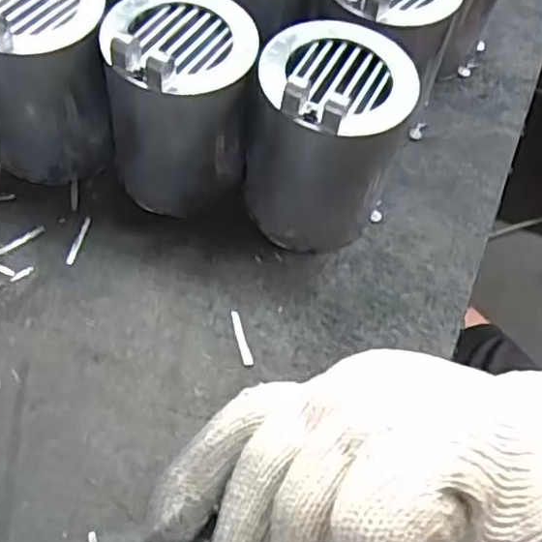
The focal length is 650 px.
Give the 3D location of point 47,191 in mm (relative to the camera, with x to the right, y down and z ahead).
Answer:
(-150, -54, 431)

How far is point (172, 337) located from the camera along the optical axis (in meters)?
0.384

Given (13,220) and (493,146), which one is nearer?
(13,220)

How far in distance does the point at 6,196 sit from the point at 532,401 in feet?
1.121

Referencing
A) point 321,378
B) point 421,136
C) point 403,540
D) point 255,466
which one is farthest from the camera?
point 421,136

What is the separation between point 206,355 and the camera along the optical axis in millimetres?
381

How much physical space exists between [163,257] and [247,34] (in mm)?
144

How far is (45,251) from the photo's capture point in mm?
404

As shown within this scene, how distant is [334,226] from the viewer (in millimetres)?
422

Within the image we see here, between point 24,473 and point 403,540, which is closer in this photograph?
point 403,540

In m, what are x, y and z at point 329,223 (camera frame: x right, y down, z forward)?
(0.038, -0.031, 0.420)

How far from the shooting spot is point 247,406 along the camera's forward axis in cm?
23.0

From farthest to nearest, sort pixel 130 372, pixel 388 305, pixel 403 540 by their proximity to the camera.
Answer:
1. pixel 388 305
2. pixel 130 372
3. pixel 403 540

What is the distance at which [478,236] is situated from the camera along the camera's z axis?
447mm

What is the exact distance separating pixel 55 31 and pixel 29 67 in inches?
0.99

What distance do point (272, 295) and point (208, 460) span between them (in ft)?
0.650

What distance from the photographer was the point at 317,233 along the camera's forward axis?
0.424 metres

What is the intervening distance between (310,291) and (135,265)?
0.112 metres

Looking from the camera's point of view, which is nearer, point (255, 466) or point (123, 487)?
point (255, 466)

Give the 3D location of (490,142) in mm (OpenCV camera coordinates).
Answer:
(167, -98, 501)

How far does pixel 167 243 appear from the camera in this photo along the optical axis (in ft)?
1.374

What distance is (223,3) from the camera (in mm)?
378

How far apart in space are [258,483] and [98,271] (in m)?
0.234
